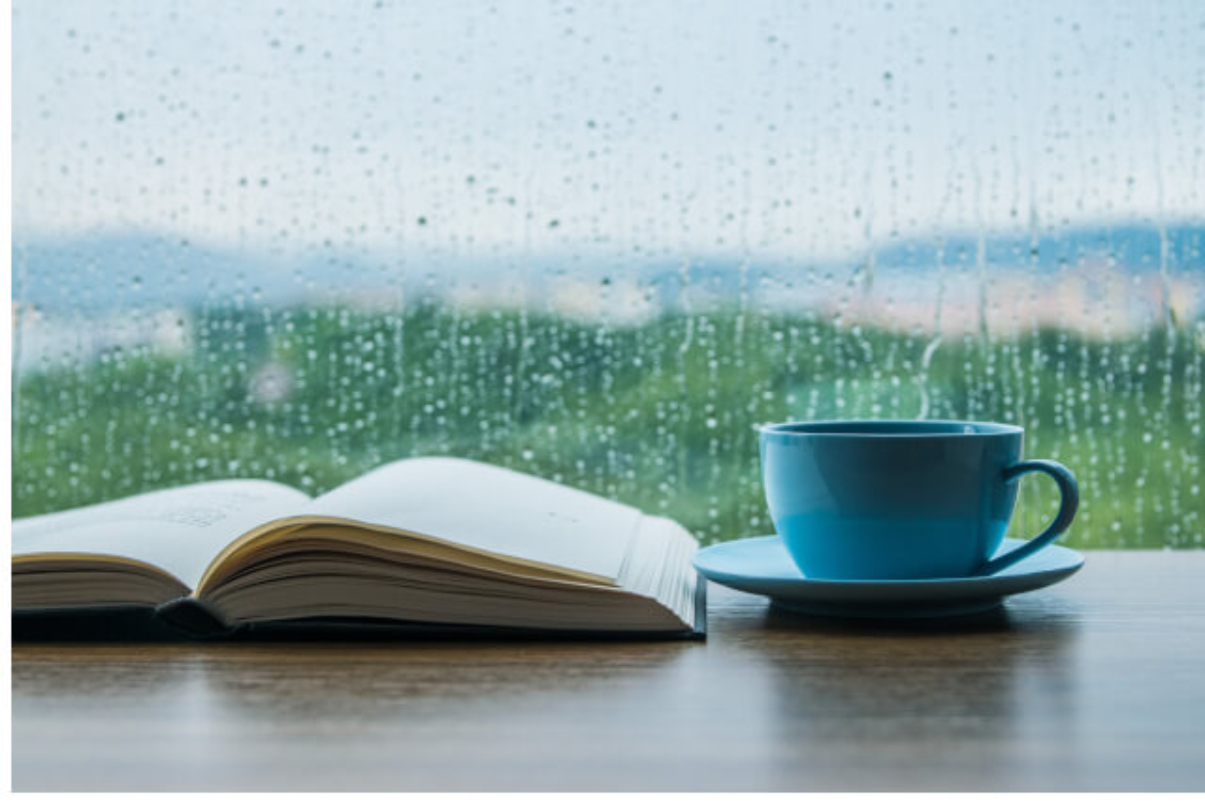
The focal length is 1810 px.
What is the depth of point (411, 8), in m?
1.003
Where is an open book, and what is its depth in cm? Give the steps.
Pixel: (369, 554)
Edge pixels: (14, 548), (691, 554)
Apparent span = √((691 − 14)² + (554 − 548)²) = 677 px
Actual span ≈ 25.7 cm
Depth = focal length × actual span / apparent span = 1810 × 25.7 / 677 = 68.7 cm
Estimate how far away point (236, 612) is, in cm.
68.3
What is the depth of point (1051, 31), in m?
0.977
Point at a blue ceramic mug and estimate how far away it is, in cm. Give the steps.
Pixel: (900, 496)
Edge pixels: (765, 488), (1077, 503)
Apparent span = √((1077 − 765)² + (503 − 488)²) = 312 px
Actual span ≈ 11.9 cm
Depth = focal length × actual span / apparent span = 1810 × 11.9 / 312 = 69.0 cm
